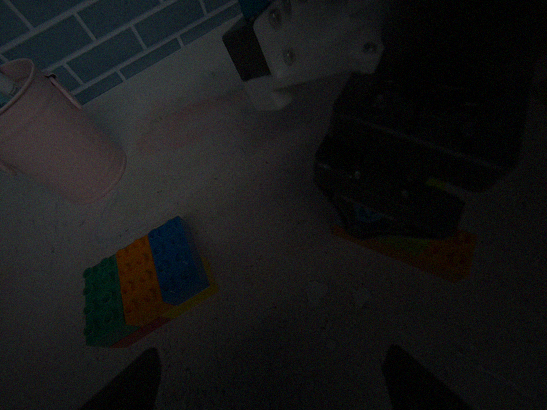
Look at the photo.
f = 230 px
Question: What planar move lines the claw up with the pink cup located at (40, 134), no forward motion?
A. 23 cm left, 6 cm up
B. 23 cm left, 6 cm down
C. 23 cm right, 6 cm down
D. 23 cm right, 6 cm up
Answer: A

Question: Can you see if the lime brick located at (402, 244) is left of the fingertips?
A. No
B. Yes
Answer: A

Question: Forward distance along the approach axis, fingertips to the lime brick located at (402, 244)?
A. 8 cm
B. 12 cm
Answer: A

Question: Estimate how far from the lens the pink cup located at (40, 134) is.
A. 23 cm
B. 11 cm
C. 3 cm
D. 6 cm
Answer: A

